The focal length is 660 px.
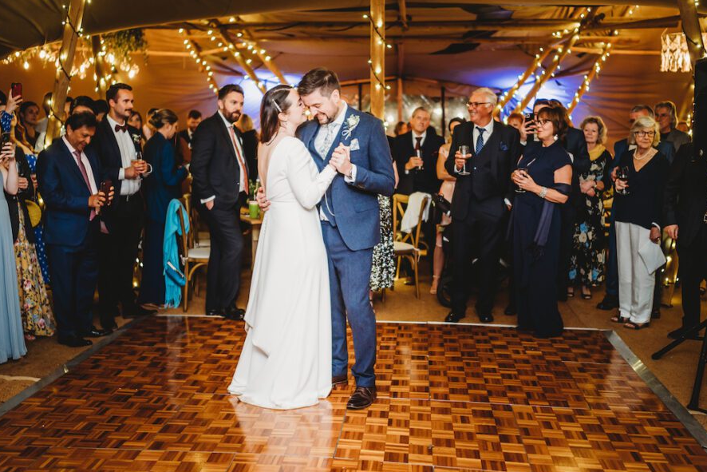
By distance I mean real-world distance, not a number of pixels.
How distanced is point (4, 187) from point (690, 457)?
4145 millimetres

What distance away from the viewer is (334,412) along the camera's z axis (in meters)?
3.40

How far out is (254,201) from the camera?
5.57m

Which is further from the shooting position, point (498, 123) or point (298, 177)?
point (498, 123)

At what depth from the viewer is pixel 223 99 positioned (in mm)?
4968

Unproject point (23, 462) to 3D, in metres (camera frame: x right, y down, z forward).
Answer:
(-1.43, 0.98, 2.86)

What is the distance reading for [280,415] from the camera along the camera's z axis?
11.0 ft

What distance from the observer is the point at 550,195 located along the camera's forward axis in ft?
15.0

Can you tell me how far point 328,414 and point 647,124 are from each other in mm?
3307

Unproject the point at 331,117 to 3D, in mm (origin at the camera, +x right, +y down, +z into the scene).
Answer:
(-112, -611, 3391)

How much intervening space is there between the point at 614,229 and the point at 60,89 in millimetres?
4404

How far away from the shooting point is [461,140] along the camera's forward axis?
200 inches

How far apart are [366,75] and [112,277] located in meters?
9.59

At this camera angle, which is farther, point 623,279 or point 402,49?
point 402,49

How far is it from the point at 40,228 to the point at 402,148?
3.51m

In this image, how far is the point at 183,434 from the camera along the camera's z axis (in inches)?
123

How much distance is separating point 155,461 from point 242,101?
303 centimetres

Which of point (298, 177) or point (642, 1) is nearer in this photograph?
point (298, 177)

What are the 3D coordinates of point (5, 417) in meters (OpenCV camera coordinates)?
(-1.75, 0.91, 3.32)

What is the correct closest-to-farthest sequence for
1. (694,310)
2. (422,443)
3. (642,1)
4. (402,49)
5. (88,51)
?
1. (422,443)
2. (694,310)
3. (642,1)
4. (88,51)
5. (402,49)

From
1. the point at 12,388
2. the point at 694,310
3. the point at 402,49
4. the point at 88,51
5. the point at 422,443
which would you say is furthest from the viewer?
the point at 402,49

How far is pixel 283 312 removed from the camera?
3.36 m

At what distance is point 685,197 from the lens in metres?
4.45
